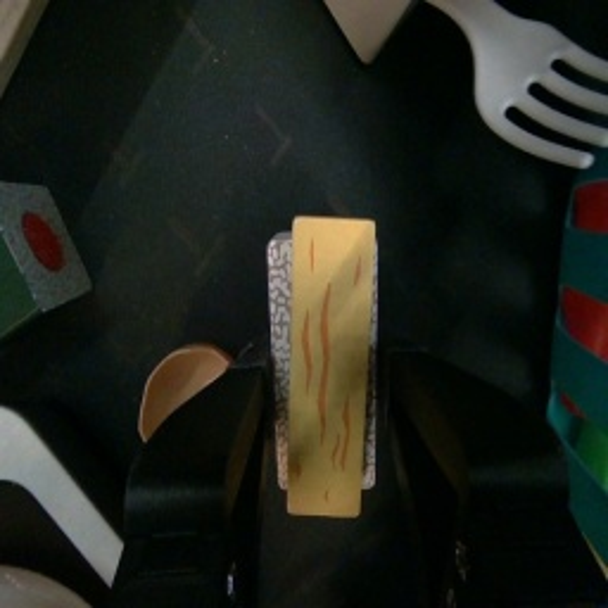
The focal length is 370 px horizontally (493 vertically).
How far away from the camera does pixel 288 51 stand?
0.153m

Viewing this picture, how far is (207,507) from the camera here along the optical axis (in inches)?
2.25

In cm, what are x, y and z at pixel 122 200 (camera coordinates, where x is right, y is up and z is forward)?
(-7.6, 3.2, 15.4)

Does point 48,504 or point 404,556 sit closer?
point 48,504

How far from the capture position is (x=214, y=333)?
163mm

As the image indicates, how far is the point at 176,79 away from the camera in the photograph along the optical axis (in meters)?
0.151

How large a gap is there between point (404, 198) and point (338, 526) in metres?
0.119

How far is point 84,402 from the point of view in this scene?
162mm

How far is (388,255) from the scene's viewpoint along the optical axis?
0.543ft

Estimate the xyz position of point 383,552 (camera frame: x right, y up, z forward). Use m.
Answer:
(0.038, -0.091, 0.181)

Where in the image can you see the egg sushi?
(331, 362)

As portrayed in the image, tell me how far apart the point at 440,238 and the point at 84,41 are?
16.0 centimetres

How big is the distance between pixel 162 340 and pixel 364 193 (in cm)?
10.0

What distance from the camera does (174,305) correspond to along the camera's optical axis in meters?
0.160

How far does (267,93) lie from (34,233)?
9.6 cm

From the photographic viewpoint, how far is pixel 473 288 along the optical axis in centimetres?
16.9
